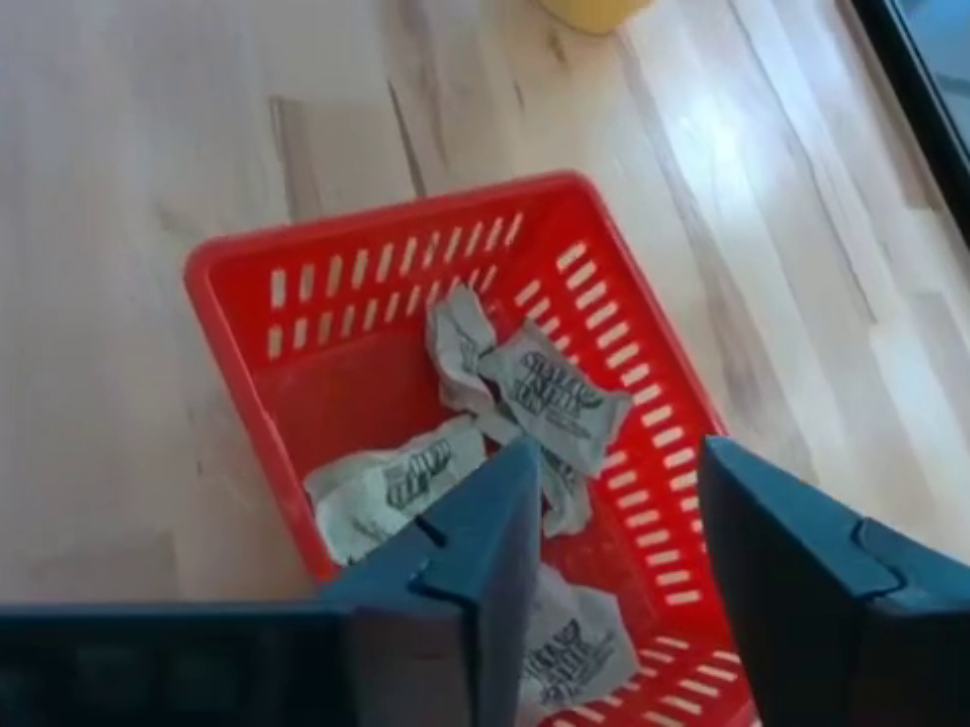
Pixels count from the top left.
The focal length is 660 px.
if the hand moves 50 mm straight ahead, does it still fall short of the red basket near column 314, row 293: Yes
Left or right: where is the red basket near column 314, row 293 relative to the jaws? left
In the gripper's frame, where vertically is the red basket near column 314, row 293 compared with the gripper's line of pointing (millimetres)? 13 up
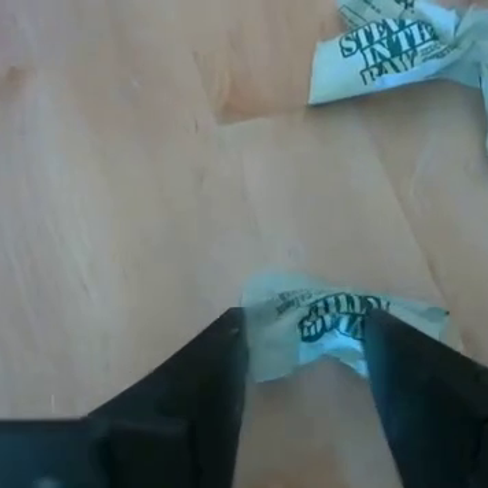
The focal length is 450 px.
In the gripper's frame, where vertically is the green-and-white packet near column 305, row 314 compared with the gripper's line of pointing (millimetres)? 6 up
